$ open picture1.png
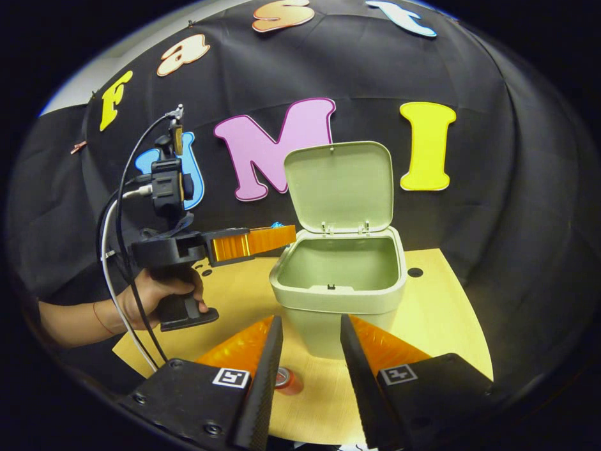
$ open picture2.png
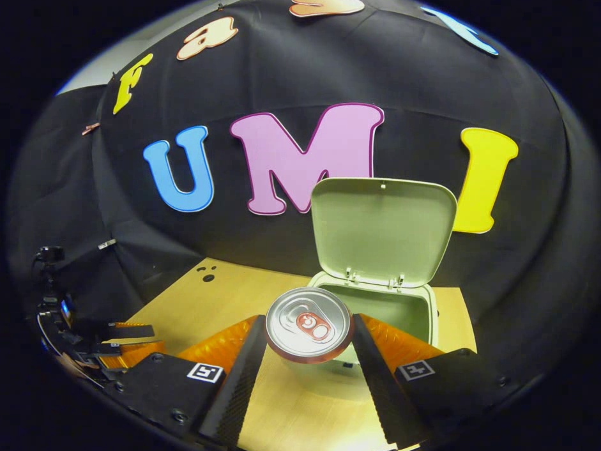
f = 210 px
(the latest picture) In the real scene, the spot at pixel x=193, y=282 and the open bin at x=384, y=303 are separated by 732 mm, point to point.
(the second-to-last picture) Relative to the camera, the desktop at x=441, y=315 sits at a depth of 392 mm.
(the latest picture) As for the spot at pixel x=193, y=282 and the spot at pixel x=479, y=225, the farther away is the spot at pixel x=193, y=282.
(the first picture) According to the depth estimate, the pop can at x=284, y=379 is 244 mm from the camera.
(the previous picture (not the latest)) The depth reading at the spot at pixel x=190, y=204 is 699 mm.
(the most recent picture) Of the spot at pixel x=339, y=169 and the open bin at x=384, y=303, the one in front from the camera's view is the open bin at x=384, y=303.
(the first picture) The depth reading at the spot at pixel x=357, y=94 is 400 mm.
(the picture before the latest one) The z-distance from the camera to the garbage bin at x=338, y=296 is 228 mm.
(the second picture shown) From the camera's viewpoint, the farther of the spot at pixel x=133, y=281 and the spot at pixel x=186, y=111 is the spot at pixel x=133, y=281.
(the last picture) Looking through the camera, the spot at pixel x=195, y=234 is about 769 mm away.
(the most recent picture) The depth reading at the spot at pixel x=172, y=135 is 482 mm.
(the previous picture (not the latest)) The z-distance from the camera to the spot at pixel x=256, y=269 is 780 mm.
